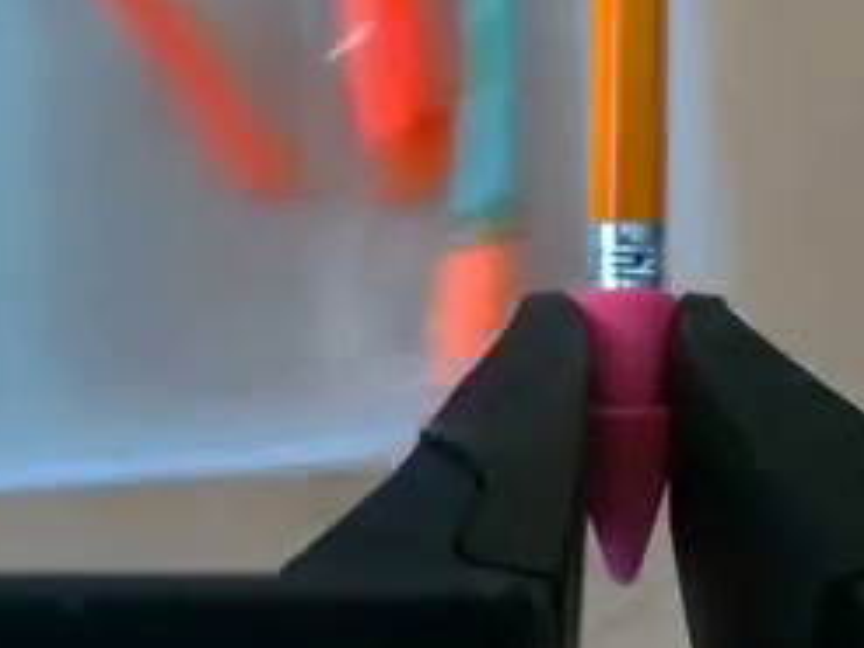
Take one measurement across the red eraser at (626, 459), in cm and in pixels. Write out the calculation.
Real size ≈ 2.3 cm
Edges: (626, 292), (626, 579)
Size in pixels = 579 - 292 = 287 px
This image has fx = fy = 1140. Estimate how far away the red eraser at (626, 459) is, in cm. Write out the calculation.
Distance from the camera = focal length × real size / size in pixels = 1140 × 2.3 / 287 = 9.1 cm
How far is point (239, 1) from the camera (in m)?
0.21
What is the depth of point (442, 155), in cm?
20.3
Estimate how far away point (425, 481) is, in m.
0.07
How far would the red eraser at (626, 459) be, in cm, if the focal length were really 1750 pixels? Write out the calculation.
Distance from the camera = focal length × real size / size in pixels = 1750 × 2.3 / 287 = 14.0 cm
